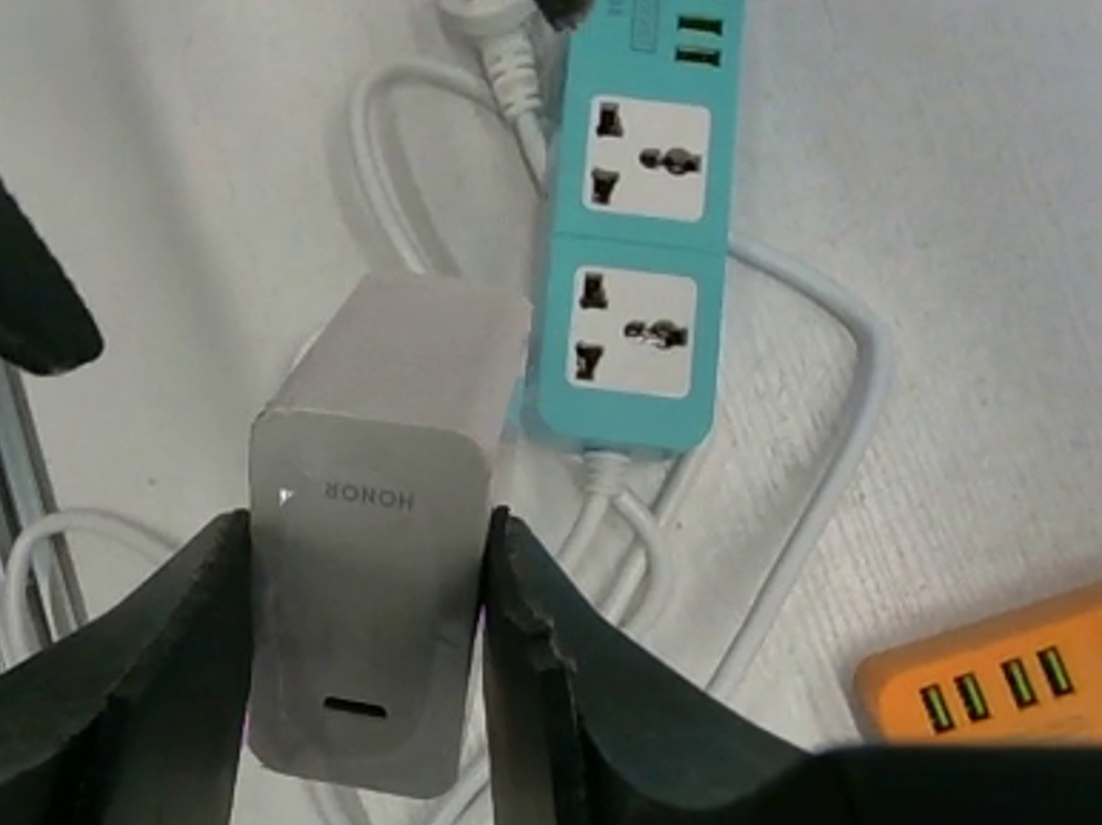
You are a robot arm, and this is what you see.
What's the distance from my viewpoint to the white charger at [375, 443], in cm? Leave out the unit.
12.8

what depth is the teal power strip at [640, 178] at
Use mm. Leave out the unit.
310

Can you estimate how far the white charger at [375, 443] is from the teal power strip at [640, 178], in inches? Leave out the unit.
8.1

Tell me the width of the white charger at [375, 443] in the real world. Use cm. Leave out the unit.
2.8

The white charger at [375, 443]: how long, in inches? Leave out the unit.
2.8

